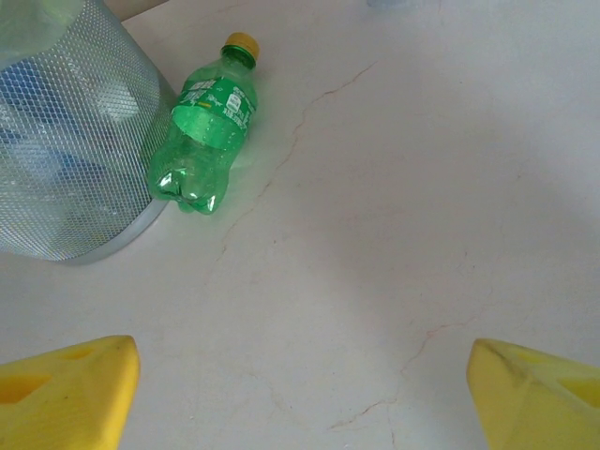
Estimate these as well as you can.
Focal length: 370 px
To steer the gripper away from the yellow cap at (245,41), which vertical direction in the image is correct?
Down.
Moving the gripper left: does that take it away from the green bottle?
No.
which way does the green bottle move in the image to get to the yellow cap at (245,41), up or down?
Up.
